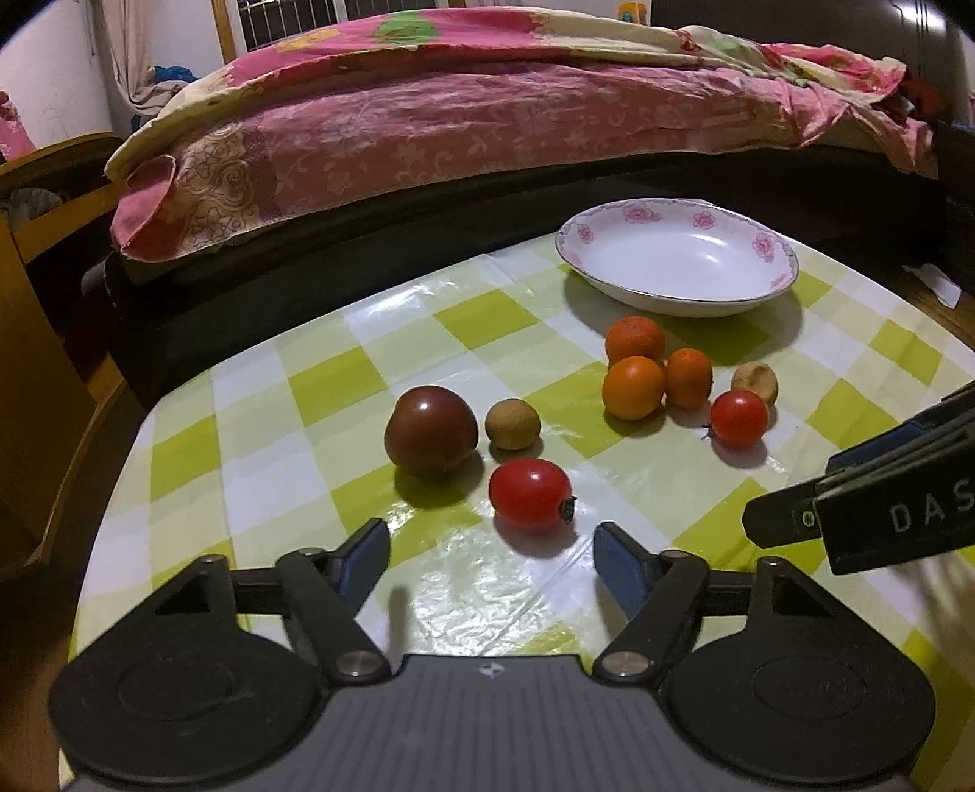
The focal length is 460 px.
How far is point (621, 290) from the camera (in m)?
0.253
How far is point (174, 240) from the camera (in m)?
0.268
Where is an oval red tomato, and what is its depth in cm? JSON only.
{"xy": [531, 494], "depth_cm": 17.0}
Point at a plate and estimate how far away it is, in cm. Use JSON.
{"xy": [677, 299], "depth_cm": 23.5}
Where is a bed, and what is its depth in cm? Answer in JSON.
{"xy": [488, 122], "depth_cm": 32.1}
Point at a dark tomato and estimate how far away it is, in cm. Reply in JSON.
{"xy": [431, 430], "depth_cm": 19.2}
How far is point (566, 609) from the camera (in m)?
0.156
